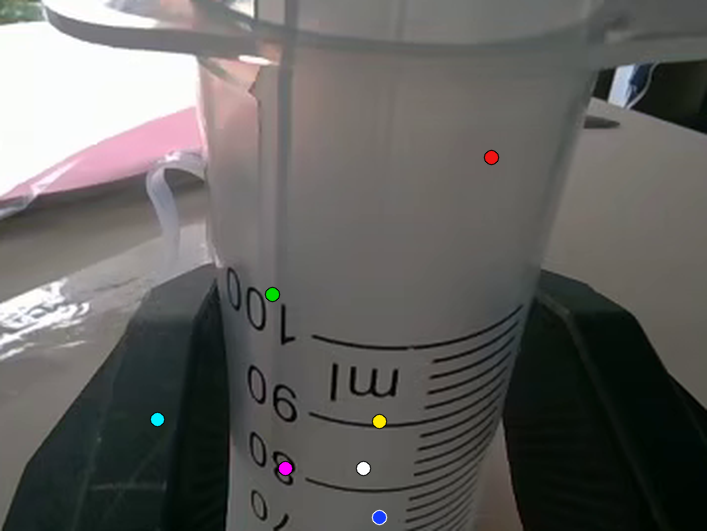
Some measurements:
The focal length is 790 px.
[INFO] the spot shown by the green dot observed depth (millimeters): 72
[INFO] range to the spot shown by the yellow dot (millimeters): 76
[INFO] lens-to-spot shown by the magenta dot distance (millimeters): 82
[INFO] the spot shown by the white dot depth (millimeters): 79
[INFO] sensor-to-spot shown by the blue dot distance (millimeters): 83
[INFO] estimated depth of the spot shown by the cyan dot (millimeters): 64
